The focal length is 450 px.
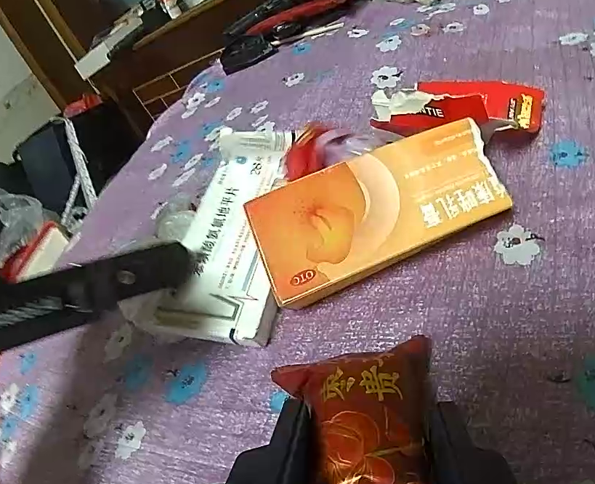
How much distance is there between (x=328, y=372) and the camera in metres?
0.12

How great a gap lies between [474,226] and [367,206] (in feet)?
0.15

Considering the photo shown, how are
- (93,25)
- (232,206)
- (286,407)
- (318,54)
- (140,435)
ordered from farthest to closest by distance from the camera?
(93,25), (318,54), (232,206), (140,435), (286,407)

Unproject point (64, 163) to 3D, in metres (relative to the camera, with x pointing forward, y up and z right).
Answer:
(1.083, 0.225, -0.637)

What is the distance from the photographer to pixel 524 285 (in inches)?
5.67

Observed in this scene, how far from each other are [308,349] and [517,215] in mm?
102

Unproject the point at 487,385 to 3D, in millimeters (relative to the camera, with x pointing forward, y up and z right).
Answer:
(125, -44, 59)

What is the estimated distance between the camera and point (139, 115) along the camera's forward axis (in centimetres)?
124.0

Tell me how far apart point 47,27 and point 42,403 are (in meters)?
1.49

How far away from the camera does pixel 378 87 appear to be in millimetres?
309

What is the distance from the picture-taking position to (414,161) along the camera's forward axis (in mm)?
172

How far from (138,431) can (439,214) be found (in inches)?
6.39

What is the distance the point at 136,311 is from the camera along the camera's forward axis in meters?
0.20

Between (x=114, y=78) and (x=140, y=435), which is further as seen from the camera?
(x=114, y=78)

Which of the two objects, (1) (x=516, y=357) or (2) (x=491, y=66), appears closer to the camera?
(1) (x=516, y=357)

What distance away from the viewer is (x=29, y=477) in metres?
0.20

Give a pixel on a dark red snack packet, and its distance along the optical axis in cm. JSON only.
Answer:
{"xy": [367, 436], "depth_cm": 10.0}

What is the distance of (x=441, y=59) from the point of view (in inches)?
12.07
